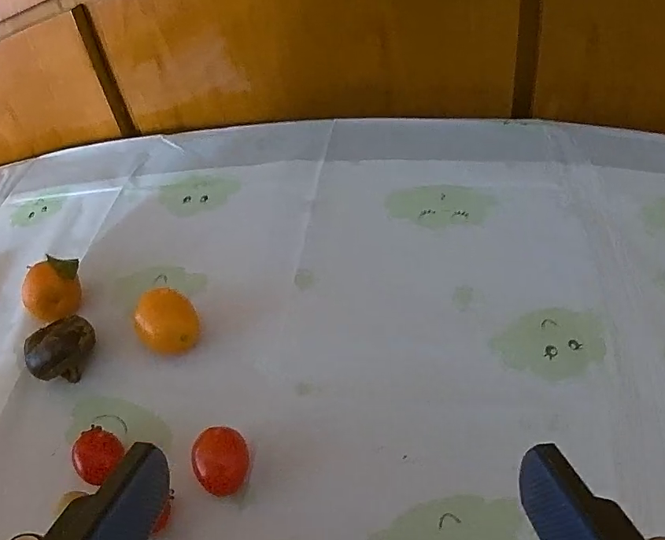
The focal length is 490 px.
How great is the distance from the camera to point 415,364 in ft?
0.78

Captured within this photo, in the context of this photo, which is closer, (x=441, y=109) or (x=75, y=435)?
(x=75, y=435)

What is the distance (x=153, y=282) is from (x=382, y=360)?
6.16 inches

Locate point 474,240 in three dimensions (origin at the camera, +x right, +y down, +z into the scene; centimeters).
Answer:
(8.6, -1.9, 28.8)

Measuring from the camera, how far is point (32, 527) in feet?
0.62

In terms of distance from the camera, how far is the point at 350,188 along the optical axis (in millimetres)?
334

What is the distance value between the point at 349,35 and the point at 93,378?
0.32 metres

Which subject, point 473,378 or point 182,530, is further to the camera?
point 473,378

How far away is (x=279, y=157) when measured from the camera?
371mm

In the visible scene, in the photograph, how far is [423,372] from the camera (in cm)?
23.2

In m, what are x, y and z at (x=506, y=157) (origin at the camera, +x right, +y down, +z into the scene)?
(0.130, -0.087, 0.342)

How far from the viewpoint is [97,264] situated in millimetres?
317

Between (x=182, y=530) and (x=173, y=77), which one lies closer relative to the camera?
(x=182, y=530)

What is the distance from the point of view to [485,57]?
14.25 inches

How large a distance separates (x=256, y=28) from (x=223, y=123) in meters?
0.10

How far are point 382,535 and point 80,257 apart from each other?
28.0 centimetres

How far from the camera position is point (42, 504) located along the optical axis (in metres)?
0.20

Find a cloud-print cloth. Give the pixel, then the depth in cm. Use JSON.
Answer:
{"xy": [550, 343], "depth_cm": 23.3}
